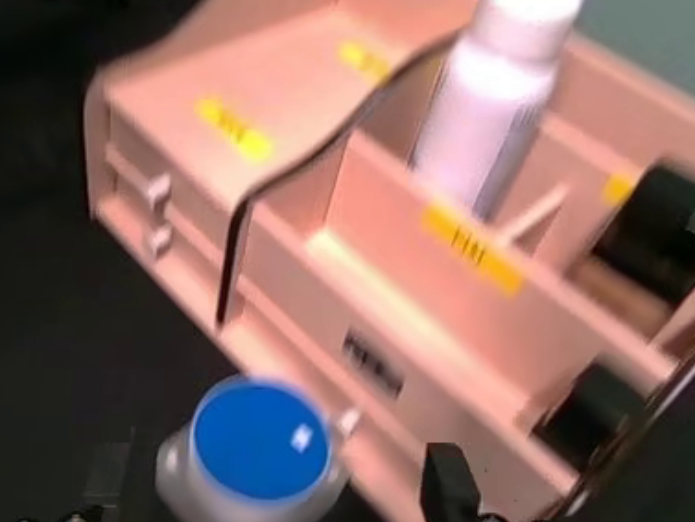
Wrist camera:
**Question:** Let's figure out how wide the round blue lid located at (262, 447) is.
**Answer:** ~5.2 cm

